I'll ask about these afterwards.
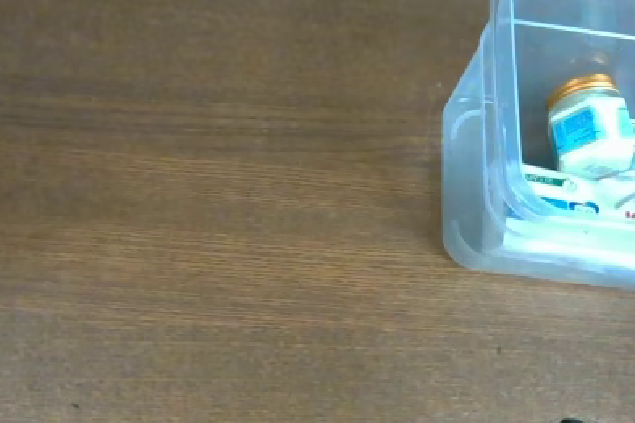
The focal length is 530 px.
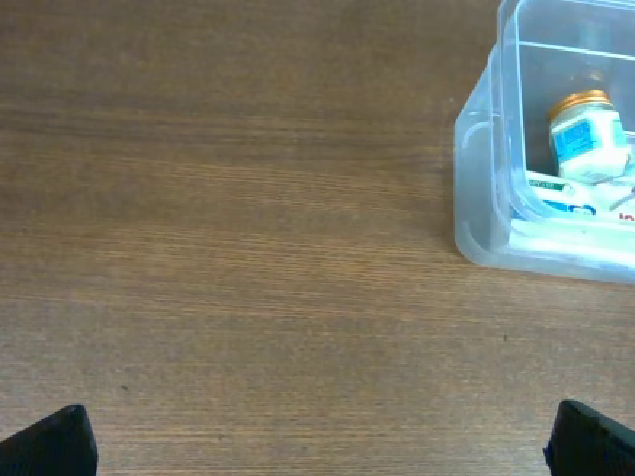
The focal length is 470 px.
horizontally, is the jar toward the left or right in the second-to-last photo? Right.
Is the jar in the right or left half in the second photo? Right.
